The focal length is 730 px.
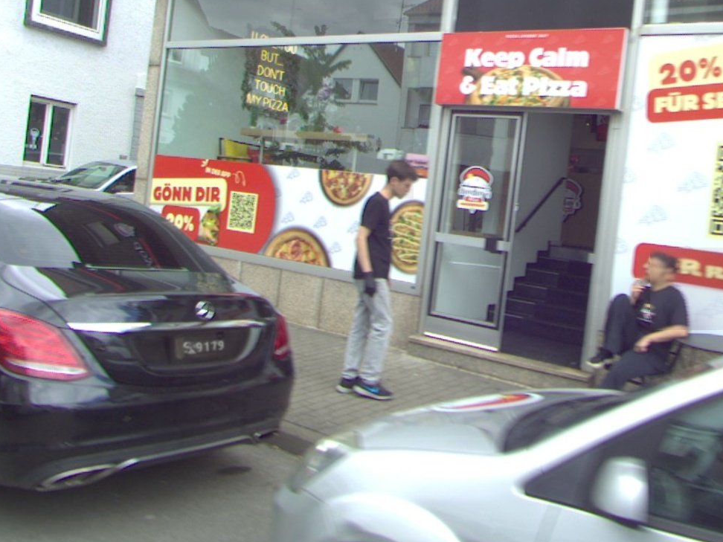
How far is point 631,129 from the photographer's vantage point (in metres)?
5.75

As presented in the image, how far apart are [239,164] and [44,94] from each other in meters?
6.78

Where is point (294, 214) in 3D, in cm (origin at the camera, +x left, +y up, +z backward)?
(71, 60, -816)

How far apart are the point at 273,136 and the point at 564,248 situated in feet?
14.7

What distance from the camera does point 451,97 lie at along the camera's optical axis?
6.69 m

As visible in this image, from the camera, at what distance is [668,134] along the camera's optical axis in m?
5.60

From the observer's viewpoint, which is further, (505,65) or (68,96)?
(68,96)

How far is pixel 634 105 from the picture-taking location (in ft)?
18.9

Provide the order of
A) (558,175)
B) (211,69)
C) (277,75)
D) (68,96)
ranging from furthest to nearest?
1. (68,96)
2. (277,75)
3. (211,69)
4. (558,175)

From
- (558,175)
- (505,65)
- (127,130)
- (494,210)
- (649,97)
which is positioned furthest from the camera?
(127,130)

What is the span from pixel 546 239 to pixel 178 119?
196 inches

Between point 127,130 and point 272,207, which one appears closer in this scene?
point 272,207

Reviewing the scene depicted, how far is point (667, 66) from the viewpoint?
558cm

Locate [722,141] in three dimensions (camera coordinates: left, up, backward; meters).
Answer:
(-2.80, 0.96, -5.36)

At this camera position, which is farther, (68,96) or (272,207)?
(68,96)

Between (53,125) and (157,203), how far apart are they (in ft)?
30.4

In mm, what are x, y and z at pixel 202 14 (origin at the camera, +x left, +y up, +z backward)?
(2066, 3261, -9854)

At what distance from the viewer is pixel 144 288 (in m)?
3.58

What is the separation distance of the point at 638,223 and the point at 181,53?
6.46 metres

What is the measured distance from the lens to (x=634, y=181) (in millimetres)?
5781

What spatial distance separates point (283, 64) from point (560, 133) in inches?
168

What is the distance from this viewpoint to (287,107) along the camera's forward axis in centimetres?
1100

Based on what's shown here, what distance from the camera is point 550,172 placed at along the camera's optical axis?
880 centimetres
